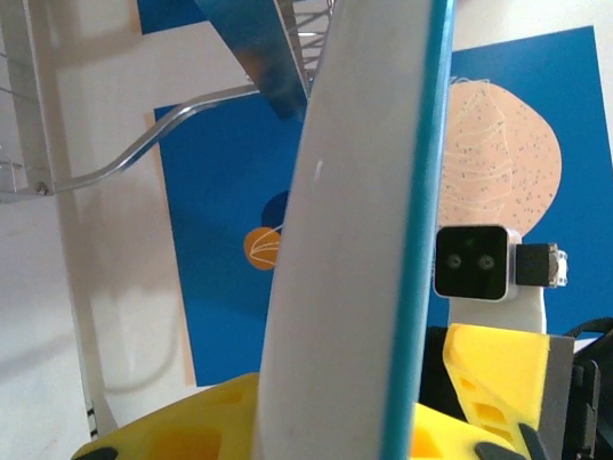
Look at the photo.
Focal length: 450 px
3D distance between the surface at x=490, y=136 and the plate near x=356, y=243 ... 62.8 cm
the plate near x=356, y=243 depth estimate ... 5.6 cm
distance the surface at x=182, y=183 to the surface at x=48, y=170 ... 20.0 cm
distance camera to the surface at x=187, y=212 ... 65.2 cm
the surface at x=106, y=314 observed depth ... 66.6 cm
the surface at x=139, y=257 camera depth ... 65.9 cm
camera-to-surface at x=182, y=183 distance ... 65.2 cm
